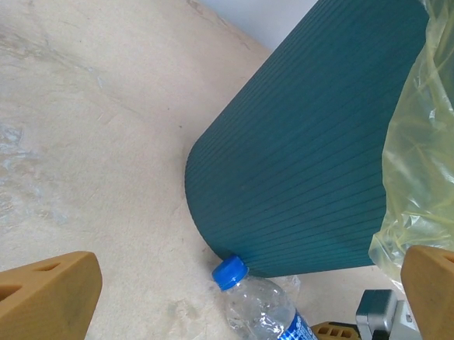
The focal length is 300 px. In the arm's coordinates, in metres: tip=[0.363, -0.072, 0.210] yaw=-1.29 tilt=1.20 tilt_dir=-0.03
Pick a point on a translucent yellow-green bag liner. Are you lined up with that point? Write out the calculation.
Translucent yellow-green bag liner: at (443, 123)
Going straight down, the gripper lands at: (83, 324)
Gap right in the image ≈ 0.058 m
Gap up in the image ≈ 0.054 m
Image right, in the arm's axes = (cos(yaw), sin(yaw)) = (cos(-1.29), sin(-1.29)) = (0.277, -0.961)
Image up, in the arm's axes = (-sin(yaw), cos(yaw)) = (0.961, 0.277)
Move = gap right · image right + gap up · image up = 0.058 · (0.277, -0.961) + 0.054 · (0.961, 0.277) = (0.068, -0.041) m
New position = tip + move = (0.363, -0.072) + (0.068, -0.041) = (0.431, -0.113) m
Distance to move = √(0.068² + (-0.041)²) = 0.079 m
Lined up (within 0.02 m)? 0.079 ≥ 0.02, so no
